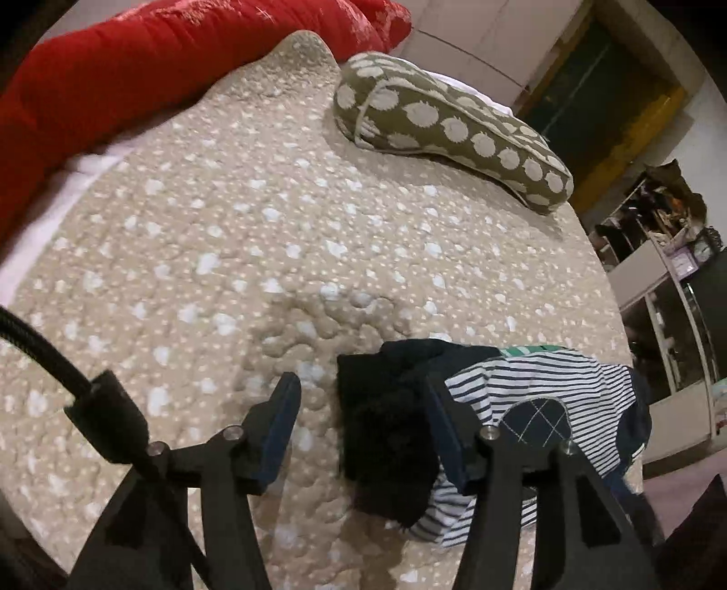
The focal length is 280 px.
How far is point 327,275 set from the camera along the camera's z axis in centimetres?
19.4

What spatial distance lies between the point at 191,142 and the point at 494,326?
13.76 inches

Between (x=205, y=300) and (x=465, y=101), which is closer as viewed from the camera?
(x=205, y=300)

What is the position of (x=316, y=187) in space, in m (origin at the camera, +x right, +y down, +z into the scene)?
(-0.042, -0.109, 0.240)

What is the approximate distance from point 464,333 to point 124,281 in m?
0.25

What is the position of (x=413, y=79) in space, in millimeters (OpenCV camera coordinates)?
(63, -270, 249)

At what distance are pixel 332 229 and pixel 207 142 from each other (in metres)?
0.18

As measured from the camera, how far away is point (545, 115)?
6.305 ft

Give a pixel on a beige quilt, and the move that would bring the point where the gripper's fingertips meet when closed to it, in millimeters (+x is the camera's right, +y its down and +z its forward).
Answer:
(236, 236), offset (-91, -85, 53)

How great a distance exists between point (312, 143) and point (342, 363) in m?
0.26

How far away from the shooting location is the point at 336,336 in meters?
0.17

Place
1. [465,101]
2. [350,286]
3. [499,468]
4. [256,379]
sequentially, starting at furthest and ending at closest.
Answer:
[465,101] → [350,286] → [256,379] → [499,468]

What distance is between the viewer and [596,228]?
160.4cm

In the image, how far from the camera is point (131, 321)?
5.17 inches

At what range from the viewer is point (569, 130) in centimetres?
183.7

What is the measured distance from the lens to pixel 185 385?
0.423 ft

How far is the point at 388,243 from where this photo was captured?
0.766 ft

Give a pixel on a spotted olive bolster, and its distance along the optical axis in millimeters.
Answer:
[450,132], 285 millimeters

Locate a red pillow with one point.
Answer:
(136, 59)

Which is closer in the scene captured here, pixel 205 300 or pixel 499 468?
pixel 499 468
